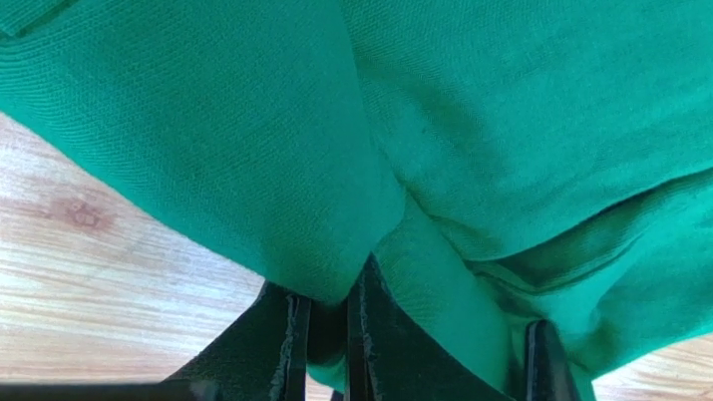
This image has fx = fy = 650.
1. On which side, left or right, of the fingers is the green cloth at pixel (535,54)?
right
2. Would moving the gripper 6 centimetres in its pointing direction leave it still before the green cloth? Yes or no?
No
